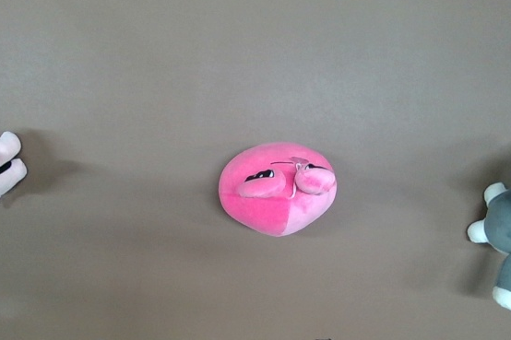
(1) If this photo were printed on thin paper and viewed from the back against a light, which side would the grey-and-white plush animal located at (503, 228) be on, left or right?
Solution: Left
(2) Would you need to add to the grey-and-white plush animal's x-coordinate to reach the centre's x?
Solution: No
